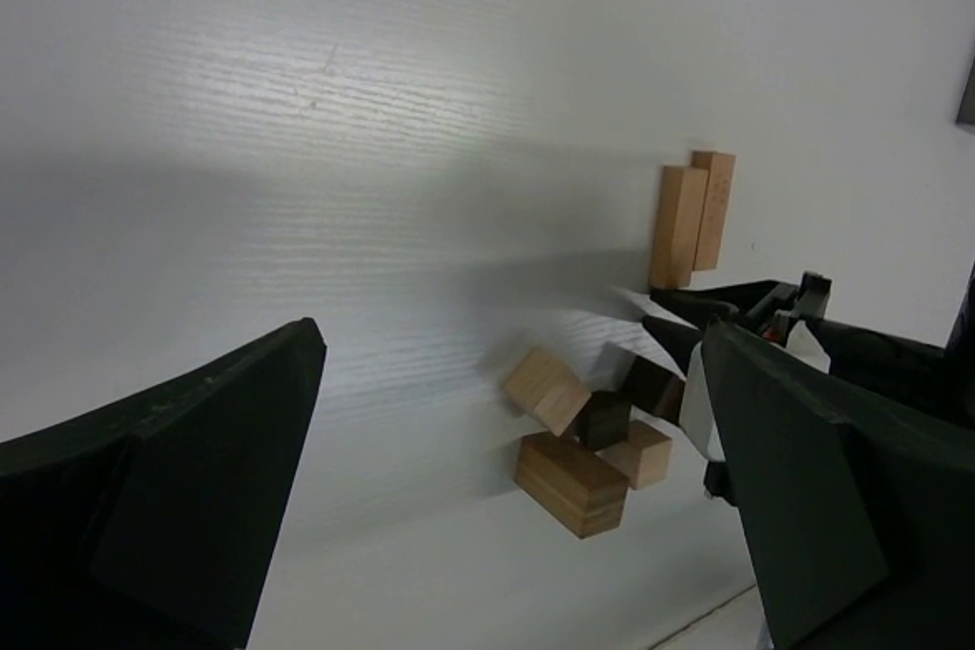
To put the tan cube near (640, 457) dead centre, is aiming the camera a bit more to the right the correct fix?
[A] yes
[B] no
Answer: A
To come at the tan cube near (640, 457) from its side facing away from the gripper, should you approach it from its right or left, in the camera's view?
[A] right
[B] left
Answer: A
